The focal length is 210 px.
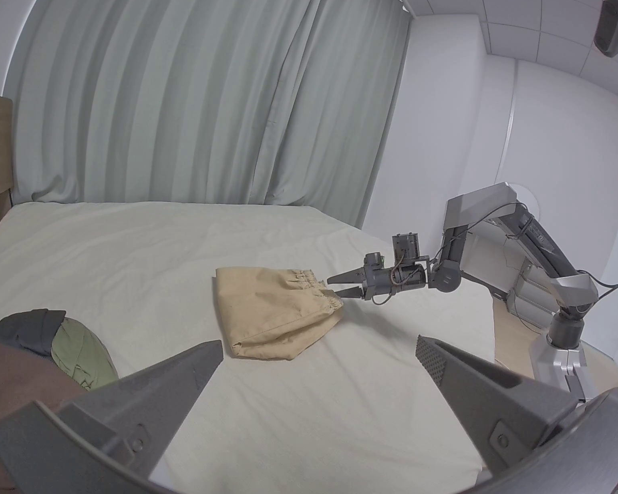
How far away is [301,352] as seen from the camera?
36.5cm

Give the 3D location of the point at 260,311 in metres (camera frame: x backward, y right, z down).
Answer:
(-0.382, -0.093, 0.123)

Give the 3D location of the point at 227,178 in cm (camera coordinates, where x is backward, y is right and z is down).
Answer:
(-122.4, -51.3, -42.9)

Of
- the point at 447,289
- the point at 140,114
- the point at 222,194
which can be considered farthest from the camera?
the point at 222,194

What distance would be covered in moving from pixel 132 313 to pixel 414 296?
0.78 m

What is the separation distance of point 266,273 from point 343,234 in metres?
0.77

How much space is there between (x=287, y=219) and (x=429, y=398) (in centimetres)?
107.1

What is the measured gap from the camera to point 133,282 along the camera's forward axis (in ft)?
1.29

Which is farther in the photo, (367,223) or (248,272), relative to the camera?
(367,223)

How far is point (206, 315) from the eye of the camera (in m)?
0.39

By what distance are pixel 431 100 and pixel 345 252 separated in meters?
2.04

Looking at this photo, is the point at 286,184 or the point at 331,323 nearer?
the point at 331,323

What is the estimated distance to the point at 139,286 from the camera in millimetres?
390

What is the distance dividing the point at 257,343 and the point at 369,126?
2.06 m

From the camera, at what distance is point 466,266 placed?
85.23 inches

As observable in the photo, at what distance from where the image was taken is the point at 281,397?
0.28 meters

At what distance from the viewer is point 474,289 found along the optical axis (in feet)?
2.81

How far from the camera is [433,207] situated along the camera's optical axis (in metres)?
1.95

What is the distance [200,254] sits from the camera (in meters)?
0.60

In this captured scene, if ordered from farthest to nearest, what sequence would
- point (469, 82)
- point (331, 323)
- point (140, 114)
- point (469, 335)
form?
1. point (469, 82)
2. point (140, 114)
3. point (469, 335)
4. point (331, 323)

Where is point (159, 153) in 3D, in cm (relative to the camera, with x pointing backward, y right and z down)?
(-88.2, -78.2, -47.7)

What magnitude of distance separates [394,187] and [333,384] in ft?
7.05

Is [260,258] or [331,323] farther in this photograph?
[260,258]
